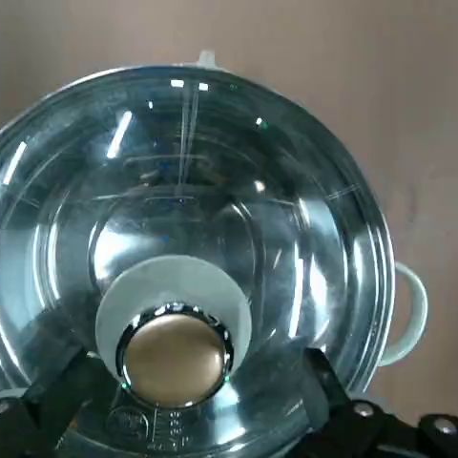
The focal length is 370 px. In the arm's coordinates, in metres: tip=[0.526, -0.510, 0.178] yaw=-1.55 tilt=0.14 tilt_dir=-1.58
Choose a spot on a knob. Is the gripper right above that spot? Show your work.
Knob: pixel (175, 356)
Going straight down, the gripper lands at: (196, 354)
Gap right in the picture ~ -0.009 m
Gap up in the picture ~ 0.012 m
Picture right, in the arm's axes = (cos(yaw), sin(yaw)) = (cos(-1.55), sin(-1.55)) = (0.021, -1.000)
Picture up, in the arm's axes = (-sin(yaw), cos(yaw)) = (1.000, 0.021)
Move = gap right * picture right + gap up * picture up = -0.009 * (0.021, -1.000) + 0.012 * (1.000, 0.021) = (0.012, 0.009) m
New position = tip + move = (0.526, -0.510) + (0.012, 0.009) = (0.538, -0.501) m
Length of the move = sqrt(0.012**2 + 0.009**2) = 0.015 m
Lined up (within 0.02 m)? 0.015 < 0.02, so yes
